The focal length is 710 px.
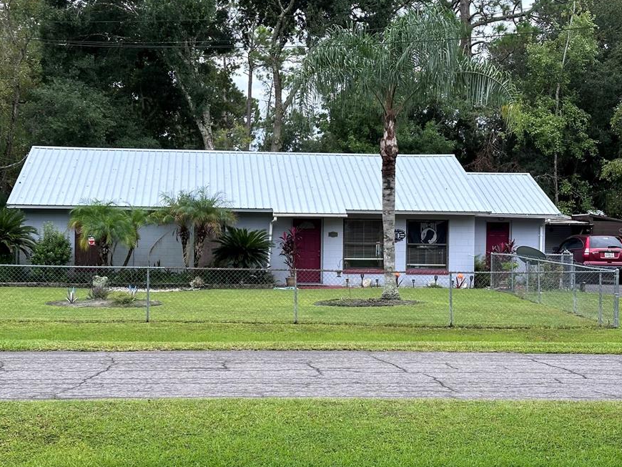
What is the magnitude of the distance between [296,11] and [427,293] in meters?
23.9

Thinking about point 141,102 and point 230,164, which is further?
point 141,102

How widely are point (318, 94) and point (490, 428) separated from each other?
1339 centimetres

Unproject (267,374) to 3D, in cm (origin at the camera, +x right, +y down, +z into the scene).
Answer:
(-61, 198, 1000)

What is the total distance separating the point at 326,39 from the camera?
19.5 m

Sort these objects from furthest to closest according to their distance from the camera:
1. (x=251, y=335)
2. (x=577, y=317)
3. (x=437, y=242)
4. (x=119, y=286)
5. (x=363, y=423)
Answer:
(x=437, y=242) → (x=119, y=286) → (x=577, y=317) → (x=251, y=335) → (x=363, y=423)

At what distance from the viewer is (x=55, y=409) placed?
7.58 meters

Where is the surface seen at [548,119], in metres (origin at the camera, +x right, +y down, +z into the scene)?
(11.79, -5.68, 35.65)

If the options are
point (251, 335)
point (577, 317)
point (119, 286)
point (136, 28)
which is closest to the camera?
point (251, 335)

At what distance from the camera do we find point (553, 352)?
41.0 ft

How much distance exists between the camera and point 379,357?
459 inches

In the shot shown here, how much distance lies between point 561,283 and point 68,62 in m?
28.4

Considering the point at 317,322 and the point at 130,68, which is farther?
the point at 130,68

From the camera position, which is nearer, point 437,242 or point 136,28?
point 437,242

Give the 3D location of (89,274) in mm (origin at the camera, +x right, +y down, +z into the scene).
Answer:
(-7333, 1351, 23495)

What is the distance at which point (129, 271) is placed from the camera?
23864 millimetres

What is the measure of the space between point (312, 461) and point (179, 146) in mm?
37837

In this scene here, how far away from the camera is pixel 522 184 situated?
29.8 m

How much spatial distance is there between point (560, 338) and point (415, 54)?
7963 mm

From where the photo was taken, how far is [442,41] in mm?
18141

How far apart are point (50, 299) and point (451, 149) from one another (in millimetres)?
25348

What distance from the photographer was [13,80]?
111 feet

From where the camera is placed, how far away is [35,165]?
26996mm
